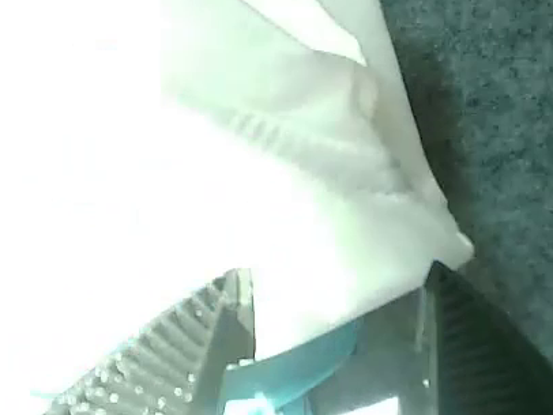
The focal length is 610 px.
Prompt: What depth does the camera see the spot at pixel (324, 397) at?
(A) 36.1 cm (B) 20.0 cm (C) 65.0 cm (D) 117.0 cm
Response: B

Prompt: What's the camera depth reading for the spot at pixel (451, 17)?
(A) 35.7 cm (B) 18.3 cm
Response: B

Prompt: Depth estimate for the spot at pixel (471, 104), please.
(A) 10.4 cm (B) 18.2 cm
Response: B

Prompt: Where along the depth axis is the spot at pixel (525, 27), counting from the camera?
(A) 9.9 cm (B) 3.1 cm (C) 17.6 cm (D) 5.5 cm
Response: C

Prompt: Depth to the spot at pixel (465, 110), please.
(A) 18.2 cm (B) 36.2 cm (C) 51.0 cm (D) 25.7 cm
Response: A

Prompt: Taking 30 cm as the threshold, is the spot at pixel (471, 274) beyond it from the camera?
(A) Yes (B) No
Response: B

Prompt: If I'm looking through this camera, how far away is the spot at pixel (476, 245)?
(A) 18.3 cm (B) 52.5 cm (C) 31.0 cm (D) 89.0 cm
Response: A

